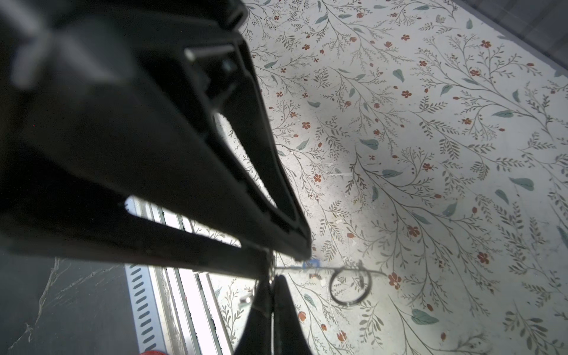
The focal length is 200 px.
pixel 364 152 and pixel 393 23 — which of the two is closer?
pixel 364 152

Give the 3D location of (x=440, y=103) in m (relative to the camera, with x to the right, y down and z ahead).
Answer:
(0.310, -0.120, 0.369)

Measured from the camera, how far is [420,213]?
1.023 ft

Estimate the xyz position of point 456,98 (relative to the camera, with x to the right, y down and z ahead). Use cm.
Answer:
(34.0, -12.9, 36.8)

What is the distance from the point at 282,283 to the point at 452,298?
325mm

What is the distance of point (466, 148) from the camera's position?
0.335 metres

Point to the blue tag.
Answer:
(311, 264)

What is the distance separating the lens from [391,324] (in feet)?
0.889

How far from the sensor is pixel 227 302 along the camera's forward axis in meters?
0.308

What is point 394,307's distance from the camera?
276mm

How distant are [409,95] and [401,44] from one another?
12.6 cm

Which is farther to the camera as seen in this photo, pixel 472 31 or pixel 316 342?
pixel 472 31

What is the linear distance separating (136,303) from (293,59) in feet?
1.750

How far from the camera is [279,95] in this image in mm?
427

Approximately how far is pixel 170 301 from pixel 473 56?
0.696 meters

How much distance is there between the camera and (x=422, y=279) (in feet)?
0.927

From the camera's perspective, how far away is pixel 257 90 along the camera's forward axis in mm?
80

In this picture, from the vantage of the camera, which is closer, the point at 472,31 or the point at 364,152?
the point at 364,152
